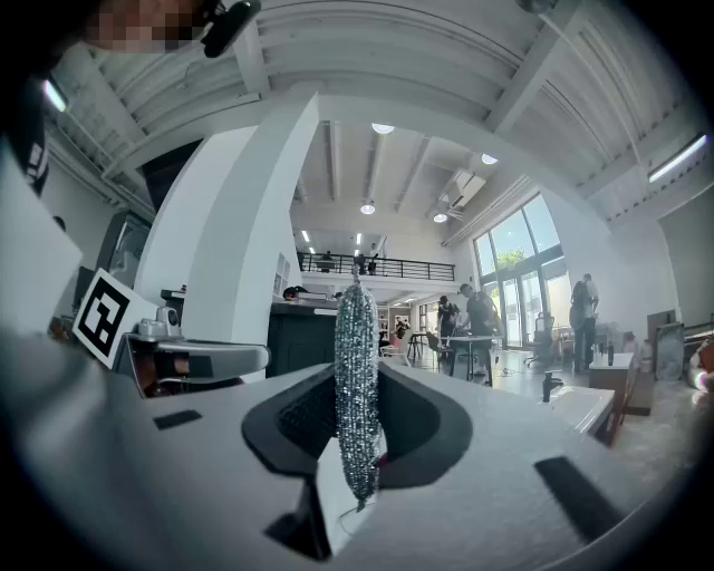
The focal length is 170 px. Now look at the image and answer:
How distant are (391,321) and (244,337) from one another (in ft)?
19.137

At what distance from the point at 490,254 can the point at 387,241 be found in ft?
12.012

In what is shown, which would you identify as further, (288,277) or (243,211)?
(288,277)

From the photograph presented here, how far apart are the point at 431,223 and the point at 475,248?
6.926 ft

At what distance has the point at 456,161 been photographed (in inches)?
144.70

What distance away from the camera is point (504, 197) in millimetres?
3336

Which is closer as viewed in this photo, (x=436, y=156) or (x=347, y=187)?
(x=436, y=156)

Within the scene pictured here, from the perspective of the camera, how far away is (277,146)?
556 mm

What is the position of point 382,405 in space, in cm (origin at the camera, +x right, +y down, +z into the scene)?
(1.3, 6.9, 8.0)

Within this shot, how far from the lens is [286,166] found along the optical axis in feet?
2.044

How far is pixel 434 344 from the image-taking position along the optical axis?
3.134m

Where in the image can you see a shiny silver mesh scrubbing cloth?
(358, 334)

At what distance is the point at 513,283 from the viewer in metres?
3.641

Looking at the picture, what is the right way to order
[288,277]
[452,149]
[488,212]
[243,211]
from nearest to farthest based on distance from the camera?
[243,211], [288,277], [452,149], [488,212]

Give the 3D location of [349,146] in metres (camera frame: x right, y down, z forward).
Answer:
(-0.280, -4.054, 4.267)

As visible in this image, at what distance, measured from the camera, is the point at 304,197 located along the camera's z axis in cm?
606.5

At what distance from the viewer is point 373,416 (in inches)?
3.01

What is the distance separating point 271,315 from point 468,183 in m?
5.585
